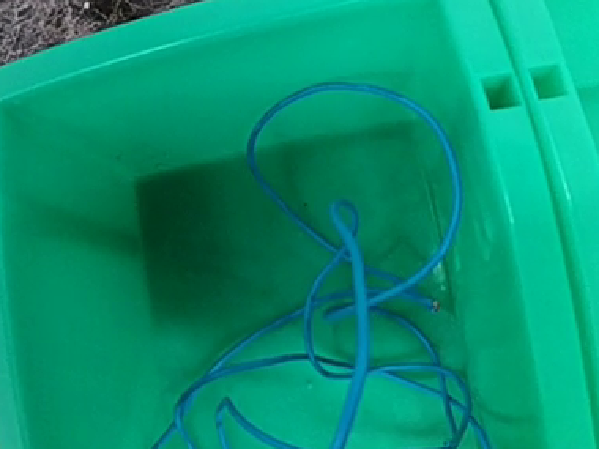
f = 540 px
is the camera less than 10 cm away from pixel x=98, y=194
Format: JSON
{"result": false}
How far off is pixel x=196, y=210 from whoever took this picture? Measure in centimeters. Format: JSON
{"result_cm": 18.0}
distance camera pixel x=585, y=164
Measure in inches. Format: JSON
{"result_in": 3.5}
